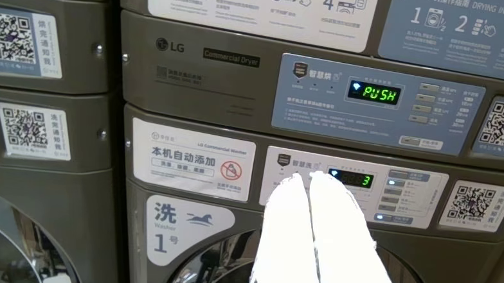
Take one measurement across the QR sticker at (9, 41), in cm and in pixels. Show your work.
Real size ≈ 6.2 cm
Endpoints: (9, 14), (9, 60)
Size in pixels = 60 - 14 = 46 px
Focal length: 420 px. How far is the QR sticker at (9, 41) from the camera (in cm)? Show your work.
Distance from the camera = focal length × real size / size in pixels = 420 × 6.2 / 46 = 56.6 cm
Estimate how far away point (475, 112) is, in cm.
58.5
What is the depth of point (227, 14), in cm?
53.2
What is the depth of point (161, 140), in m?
0.639
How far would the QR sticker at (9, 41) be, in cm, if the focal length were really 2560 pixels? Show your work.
Distance from the camera = focal length × real size / size in pixels = 2560 × 6.2 / 46 = 345.0 cm
